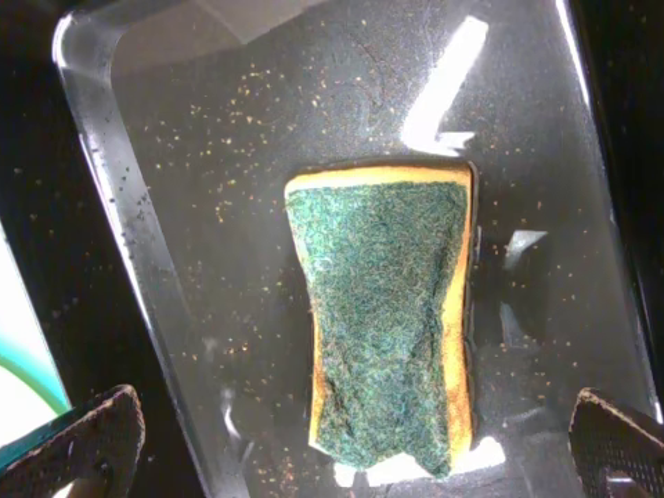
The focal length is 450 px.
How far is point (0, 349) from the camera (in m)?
0.189
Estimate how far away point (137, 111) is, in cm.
16.1
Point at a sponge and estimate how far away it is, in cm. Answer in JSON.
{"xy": [381, 216], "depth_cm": 12.3}
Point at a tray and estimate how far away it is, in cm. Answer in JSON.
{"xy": [147, 108], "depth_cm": 16.0}
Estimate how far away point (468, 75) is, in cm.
14.1
